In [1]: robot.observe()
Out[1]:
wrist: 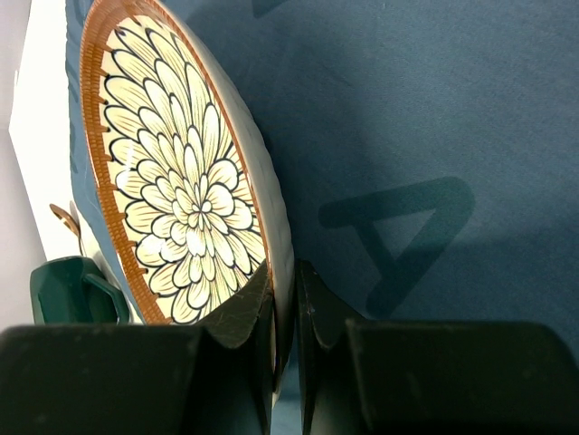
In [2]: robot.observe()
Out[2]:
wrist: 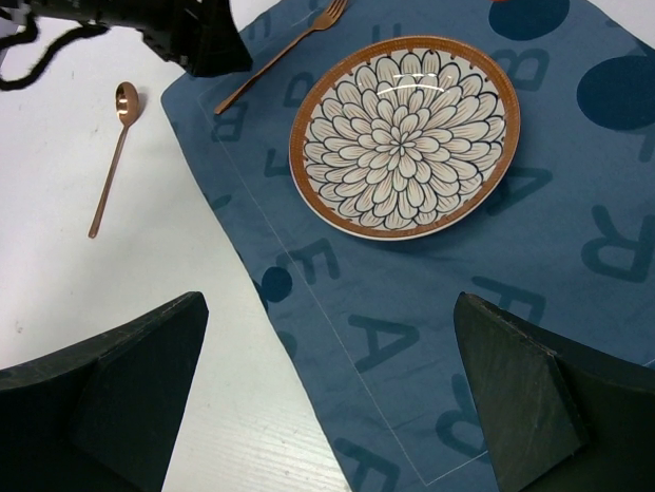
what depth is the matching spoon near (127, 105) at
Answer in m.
0.532 meters
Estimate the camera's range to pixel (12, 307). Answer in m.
0.520 meters
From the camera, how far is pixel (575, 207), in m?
0.331 meters
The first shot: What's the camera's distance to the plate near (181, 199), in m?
0.217 meters
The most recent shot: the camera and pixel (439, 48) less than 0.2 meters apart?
no
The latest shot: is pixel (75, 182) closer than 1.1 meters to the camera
yes
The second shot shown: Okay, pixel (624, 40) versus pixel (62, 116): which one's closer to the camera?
pixel (624, 40)
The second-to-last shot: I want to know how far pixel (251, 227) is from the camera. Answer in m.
0.170 meters
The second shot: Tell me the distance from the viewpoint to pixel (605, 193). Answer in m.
0.326 meters
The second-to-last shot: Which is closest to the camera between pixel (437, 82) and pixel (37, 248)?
pixel (437, 82)
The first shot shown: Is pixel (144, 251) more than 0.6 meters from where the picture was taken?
no
